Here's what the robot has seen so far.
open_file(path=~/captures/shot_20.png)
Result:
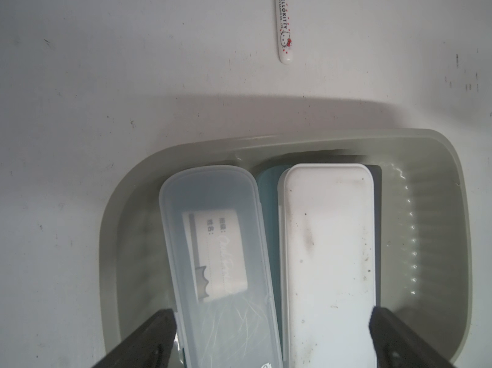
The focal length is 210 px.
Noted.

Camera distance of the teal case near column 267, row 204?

19.4 cm

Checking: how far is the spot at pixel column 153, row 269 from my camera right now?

17.1 cm

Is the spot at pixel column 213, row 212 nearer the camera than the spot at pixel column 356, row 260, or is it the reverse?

the spot at pixel column 213, row 212

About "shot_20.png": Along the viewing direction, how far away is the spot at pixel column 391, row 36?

29.2 cm

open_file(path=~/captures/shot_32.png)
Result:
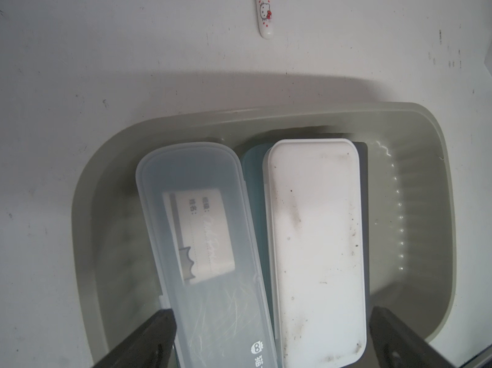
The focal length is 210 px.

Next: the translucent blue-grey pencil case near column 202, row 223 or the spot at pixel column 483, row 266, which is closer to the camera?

the translucent blue-grey pencil case near column 202, row 223

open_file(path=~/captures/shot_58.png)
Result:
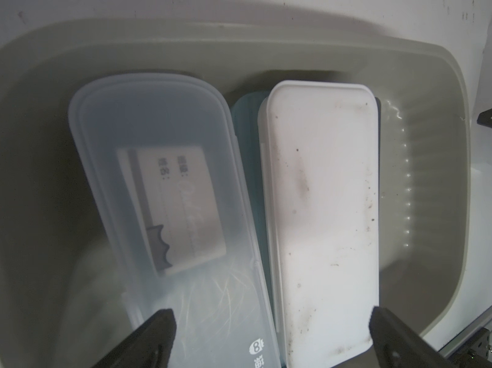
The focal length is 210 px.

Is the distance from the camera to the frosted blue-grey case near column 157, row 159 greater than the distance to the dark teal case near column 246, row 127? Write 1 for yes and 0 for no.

0

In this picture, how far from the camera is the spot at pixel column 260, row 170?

14.9 cm

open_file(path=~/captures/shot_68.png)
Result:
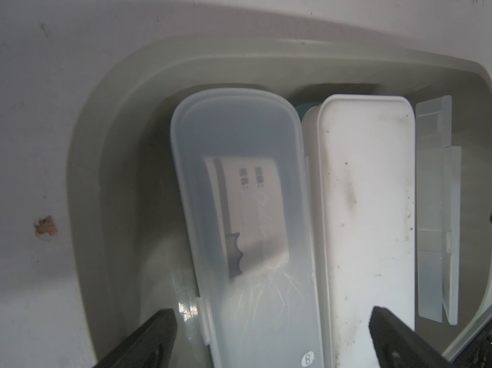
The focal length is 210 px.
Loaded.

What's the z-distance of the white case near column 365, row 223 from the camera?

14.9 cm

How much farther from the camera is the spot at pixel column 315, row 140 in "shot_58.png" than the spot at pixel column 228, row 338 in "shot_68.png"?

2.8 cm

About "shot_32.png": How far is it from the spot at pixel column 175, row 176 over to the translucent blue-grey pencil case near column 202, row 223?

4.0 cm

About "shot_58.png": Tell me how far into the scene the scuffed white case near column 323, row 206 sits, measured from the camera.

15.3 cm

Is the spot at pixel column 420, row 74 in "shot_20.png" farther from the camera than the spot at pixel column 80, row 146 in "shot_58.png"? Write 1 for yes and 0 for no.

1

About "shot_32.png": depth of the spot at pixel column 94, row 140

18.0 cm

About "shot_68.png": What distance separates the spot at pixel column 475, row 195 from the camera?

20.7 cm

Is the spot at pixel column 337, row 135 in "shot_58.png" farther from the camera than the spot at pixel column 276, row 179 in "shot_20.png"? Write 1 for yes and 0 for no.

0

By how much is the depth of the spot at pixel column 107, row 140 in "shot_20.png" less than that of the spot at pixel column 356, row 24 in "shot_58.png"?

4.0 cm

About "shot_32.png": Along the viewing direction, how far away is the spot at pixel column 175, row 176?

15.8 cm

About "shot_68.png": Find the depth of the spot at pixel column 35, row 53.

11.6 cm

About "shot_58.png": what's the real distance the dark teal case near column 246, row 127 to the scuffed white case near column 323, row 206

7.8 cm

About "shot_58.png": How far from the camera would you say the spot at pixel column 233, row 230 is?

13.6 cm

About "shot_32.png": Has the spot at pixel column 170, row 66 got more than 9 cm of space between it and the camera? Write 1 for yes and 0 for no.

1

